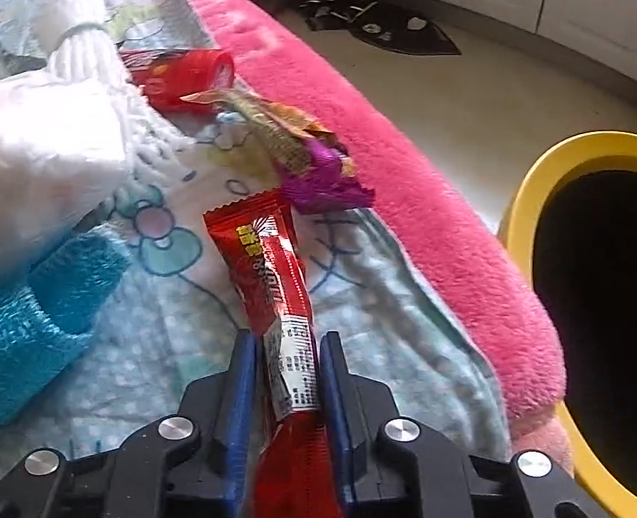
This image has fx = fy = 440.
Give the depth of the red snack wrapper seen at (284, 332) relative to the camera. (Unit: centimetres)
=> 11.7 centimetres
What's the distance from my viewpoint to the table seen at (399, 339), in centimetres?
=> 13.3 centimetres
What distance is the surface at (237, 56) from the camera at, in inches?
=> 8.9 inches
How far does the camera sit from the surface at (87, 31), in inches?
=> 5.6 inches
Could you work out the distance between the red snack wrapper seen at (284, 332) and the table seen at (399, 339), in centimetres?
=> 3.8 centimetres
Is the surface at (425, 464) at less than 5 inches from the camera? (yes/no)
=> yes
